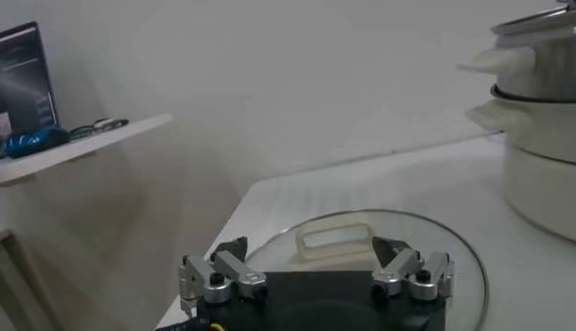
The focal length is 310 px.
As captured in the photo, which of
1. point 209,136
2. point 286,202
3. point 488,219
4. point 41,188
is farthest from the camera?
point 41,188

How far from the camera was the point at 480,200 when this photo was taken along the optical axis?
42.3cm

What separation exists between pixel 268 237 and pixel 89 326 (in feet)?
3.09

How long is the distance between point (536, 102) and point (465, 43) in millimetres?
386

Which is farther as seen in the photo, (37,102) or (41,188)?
(41,188)

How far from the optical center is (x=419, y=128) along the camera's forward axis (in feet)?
2.19

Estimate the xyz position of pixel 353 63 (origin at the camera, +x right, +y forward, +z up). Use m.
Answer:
(0.136, 0.647, 0.212)

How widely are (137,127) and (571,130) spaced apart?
1.907 ft

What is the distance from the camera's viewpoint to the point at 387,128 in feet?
2.23

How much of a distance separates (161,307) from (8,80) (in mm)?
710

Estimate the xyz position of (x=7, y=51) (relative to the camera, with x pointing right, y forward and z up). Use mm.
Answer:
(-609, 684, 247)

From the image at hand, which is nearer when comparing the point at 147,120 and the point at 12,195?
the point at 147,120

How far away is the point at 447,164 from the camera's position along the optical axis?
564 mm

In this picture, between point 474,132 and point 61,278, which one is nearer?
point 474,132

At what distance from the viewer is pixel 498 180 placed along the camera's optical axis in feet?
1.52

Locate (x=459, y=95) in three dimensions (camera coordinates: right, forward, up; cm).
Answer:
(35.5, 63.5, 14.6)

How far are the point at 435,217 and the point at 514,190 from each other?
0.10m

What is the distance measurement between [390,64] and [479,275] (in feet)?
1.52

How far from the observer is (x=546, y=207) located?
1.022ft

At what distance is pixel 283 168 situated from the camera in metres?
0.74

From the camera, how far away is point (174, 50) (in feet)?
2.27

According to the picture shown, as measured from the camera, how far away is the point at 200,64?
2.273 ft

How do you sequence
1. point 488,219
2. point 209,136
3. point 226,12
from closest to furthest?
point 488,219
point 226,12
point 209,136
